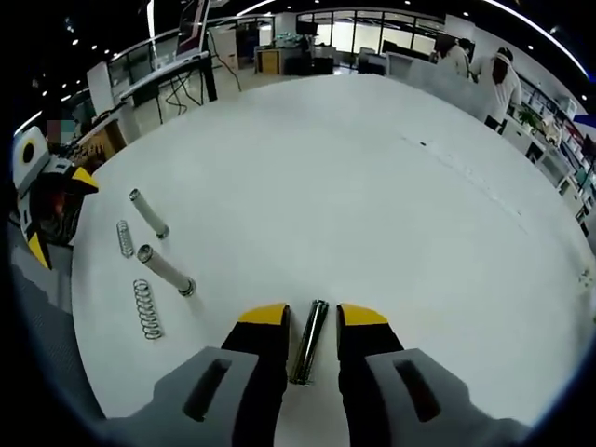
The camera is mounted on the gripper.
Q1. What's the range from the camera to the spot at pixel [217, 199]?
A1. 19.4 centimetres.

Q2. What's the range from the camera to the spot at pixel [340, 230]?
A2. 16.9 centimetres.

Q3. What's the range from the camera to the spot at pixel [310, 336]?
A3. 10.7 centimetres.

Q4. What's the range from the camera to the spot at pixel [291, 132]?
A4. 28.5 centimetres.

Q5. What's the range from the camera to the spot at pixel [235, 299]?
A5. 13.0 centimetres.

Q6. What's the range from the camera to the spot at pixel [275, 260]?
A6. 15.2 centimetres.

